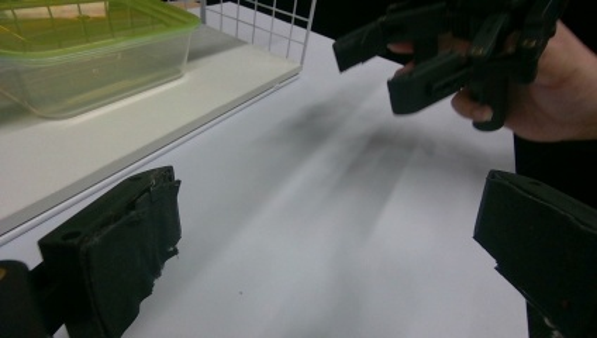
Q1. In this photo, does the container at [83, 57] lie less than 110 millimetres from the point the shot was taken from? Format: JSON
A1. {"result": false}

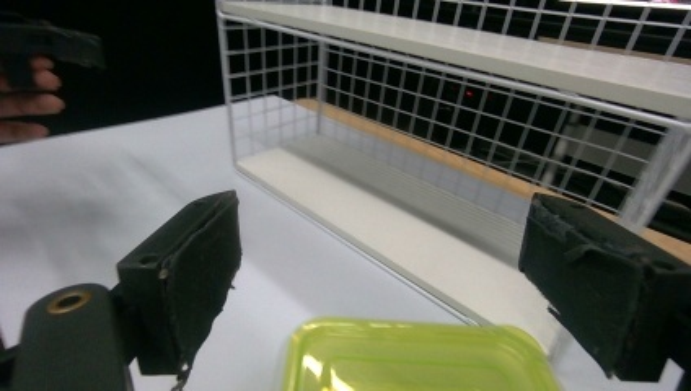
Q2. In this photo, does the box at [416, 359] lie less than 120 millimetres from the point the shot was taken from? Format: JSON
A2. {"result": false}

